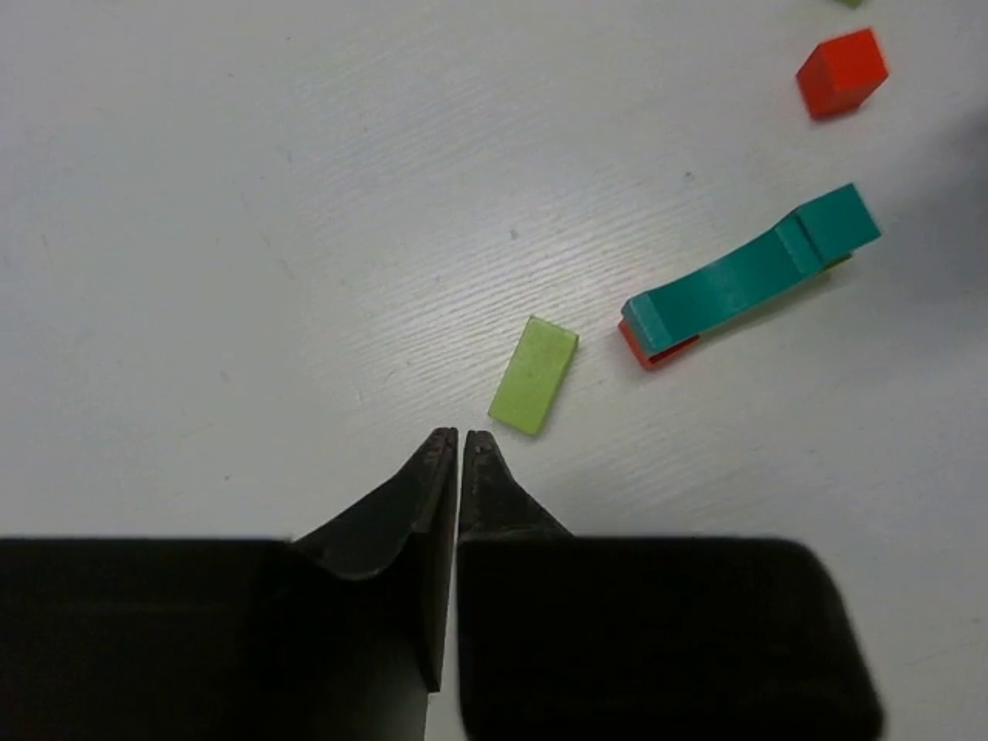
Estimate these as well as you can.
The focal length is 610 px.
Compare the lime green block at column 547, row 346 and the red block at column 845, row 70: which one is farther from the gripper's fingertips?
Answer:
red block
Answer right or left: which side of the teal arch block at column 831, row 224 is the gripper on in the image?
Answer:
left
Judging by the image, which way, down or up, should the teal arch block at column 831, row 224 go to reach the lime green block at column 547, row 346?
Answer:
down
